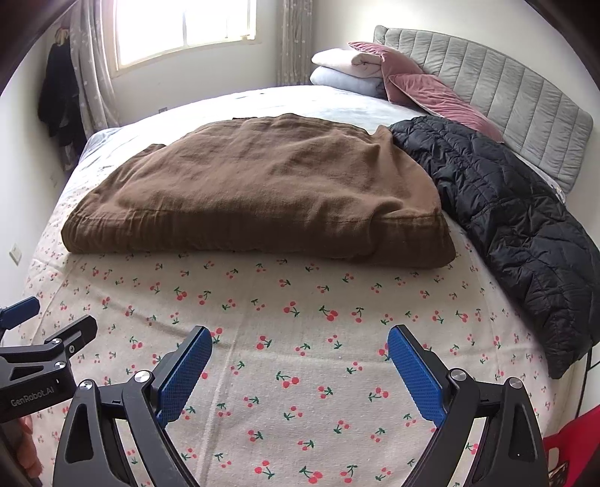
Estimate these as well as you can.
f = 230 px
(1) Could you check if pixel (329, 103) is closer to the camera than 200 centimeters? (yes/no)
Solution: Yes.
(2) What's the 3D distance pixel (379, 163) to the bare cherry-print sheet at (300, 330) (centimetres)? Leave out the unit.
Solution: 25.5
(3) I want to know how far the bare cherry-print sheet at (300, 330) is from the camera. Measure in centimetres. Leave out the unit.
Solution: 18.0
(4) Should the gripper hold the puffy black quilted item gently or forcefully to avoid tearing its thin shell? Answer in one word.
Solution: Gently
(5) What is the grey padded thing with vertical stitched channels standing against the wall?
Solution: A headboard
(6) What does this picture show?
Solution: A bed with a cherry-print sheet has a brown cloth item spread across it, a black quilted item and pillows beside a grey headboard, and robot grippers in the foreground.
